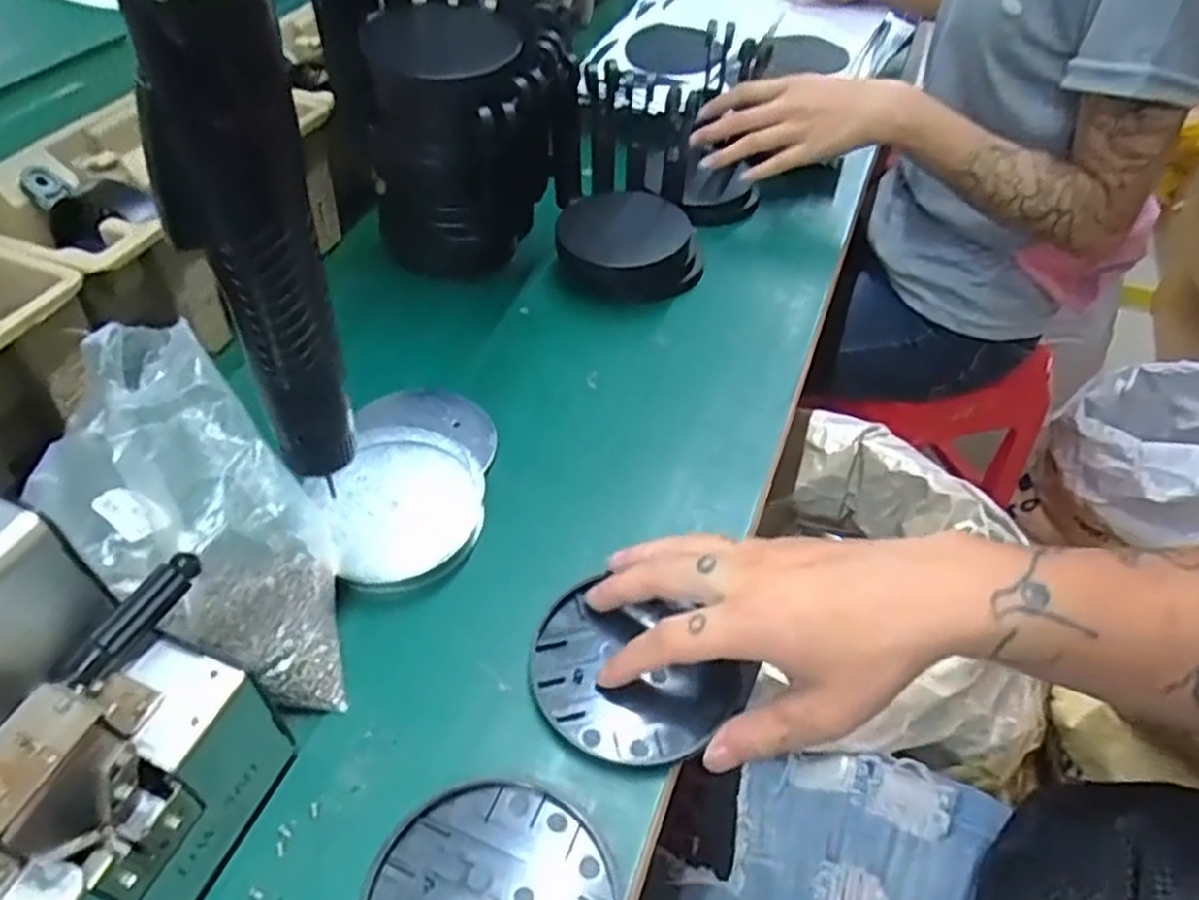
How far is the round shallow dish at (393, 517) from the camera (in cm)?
43.0
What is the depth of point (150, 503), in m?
0.341
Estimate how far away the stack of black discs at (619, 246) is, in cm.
58.9
